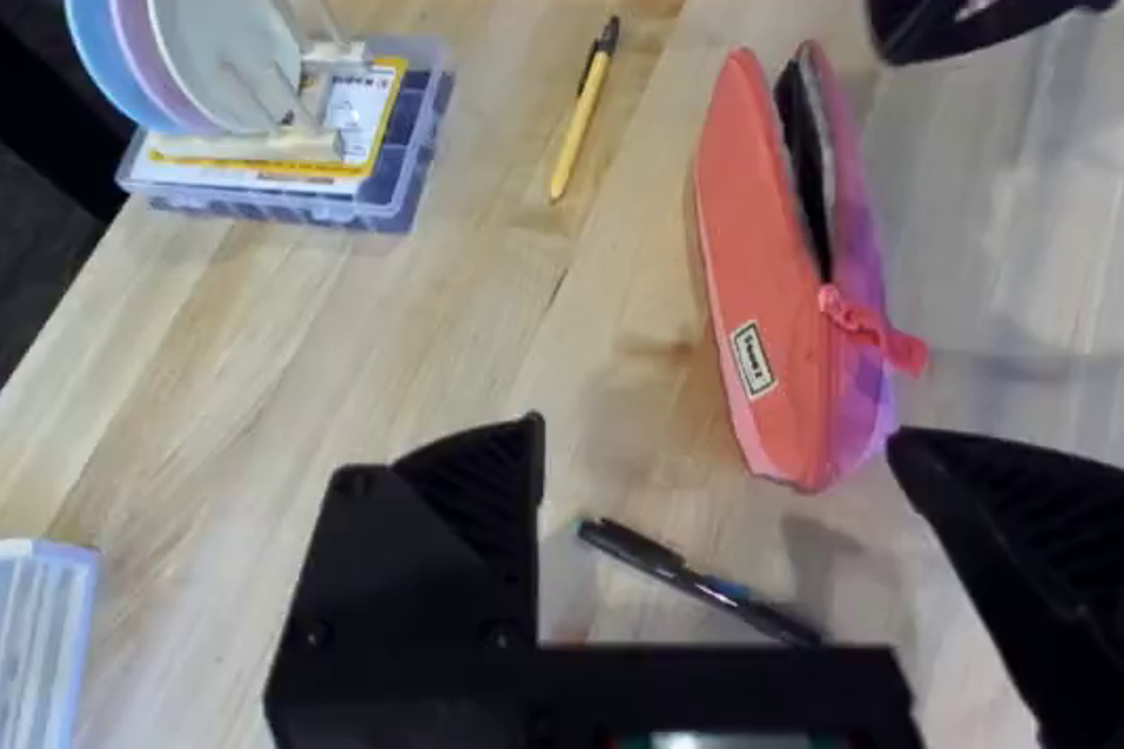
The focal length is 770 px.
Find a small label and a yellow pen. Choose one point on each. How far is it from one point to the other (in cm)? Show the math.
Small label: pixel (754, 369), depth ≈ 37.9 cm
Yellow pen: pixel (605, 45), depth ≈ 51.3 cm
Gap in the image plane ≈ 22.7 cm
Depth gap = 51.3 − 37.9 = 13.4 cm
Total distance = √(gap in the image plane² + depth gap²) = √(22.7² + 13.4²) = 26.4 cm
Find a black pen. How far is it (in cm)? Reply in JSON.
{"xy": [605, 535], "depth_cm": 39.4}
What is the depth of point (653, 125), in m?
0.49
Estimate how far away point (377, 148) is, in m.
0.47
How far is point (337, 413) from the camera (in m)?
0.45
